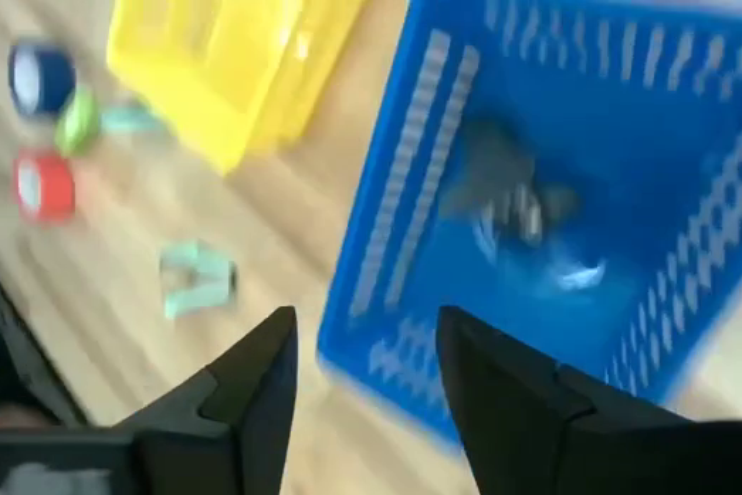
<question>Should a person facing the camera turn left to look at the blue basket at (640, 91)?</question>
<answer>Yes</answer>
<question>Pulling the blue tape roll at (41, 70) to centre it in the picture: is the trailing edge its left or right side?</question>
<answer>Left</answer>
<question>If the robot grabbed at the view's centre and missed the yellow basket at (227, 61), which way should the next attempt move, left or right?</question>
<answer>Left</answer>
